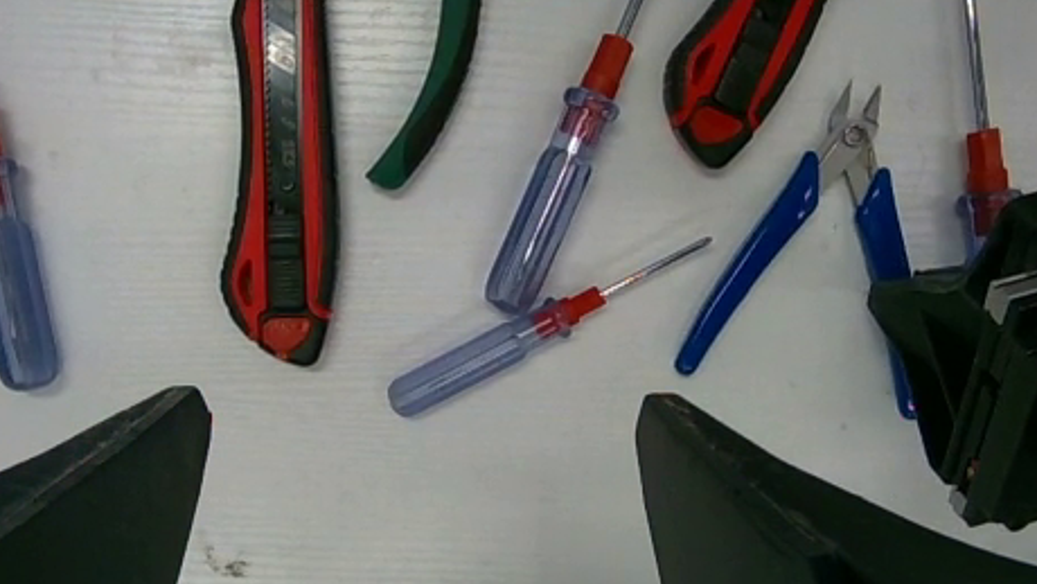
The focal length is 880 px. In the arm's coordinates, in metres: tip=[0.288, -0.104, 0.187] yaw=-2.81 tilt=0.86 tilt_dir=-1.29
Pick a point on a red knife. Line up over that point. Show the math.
Red knife: pixel (282, 152)
Going straight down, the gripper lands at: (412, 345)
Offset right in the picture ≈ -0.045 m
Offset up in the picture ≈ 0.067 m
Picture right, in the arm's axes = (cos(yaw), sin(yaw)) = (cos(-2.81), sin(-2.81)) = (-0.946, -0.326)
Picture up, in the arm's axes = (-sin(yaw), cos(yaw)) = (0.326, -0.946)
Move = offset right · picture right + offset up · picture up = -0.045 · (-0.946, -0.326) + 0.067 · (0.326, -0.946) = (0.064, -0.049) m
New position = tip + move = (0.288, -0.104) + (0.064, -0.049) = (0.352, -0.153) m
Length of the move = √(0.064² + (-0.049)²) = 0.081 m
Already lined up (within 0.02 m)? 0.081 ≥ 0.02, so no
